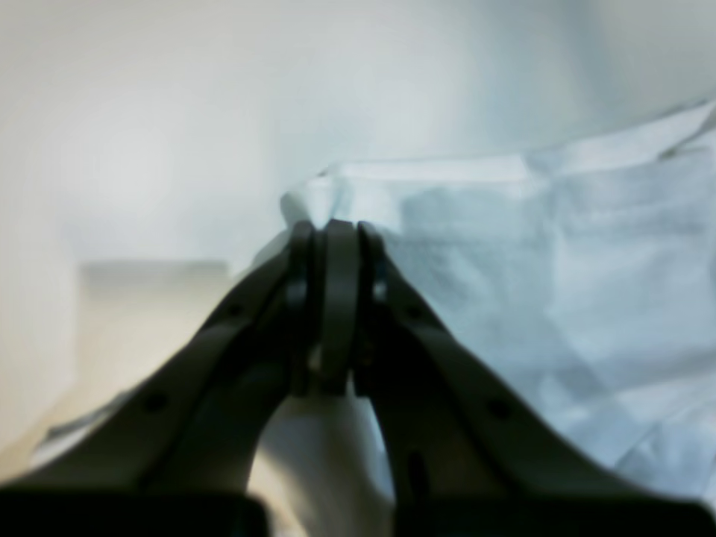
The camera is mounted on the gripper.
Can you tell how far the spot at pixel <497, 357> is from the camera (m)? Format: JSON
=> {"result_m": 0.126}
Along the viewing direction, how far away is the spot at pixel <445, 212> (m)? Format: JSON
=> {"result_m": 0.122}
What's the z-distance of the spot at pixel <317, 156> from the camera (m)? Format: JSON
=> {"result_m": 0.114}
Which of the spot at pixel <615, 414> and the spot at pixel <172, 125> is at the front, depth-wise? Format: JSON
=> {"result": "spot at pixel <172, 125>"}
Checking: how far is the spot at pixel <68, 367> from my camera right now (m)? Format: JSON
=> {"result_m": 0.110}
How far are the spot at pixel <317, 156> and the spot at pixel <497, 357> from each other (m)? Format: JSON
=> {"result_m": 0.080}
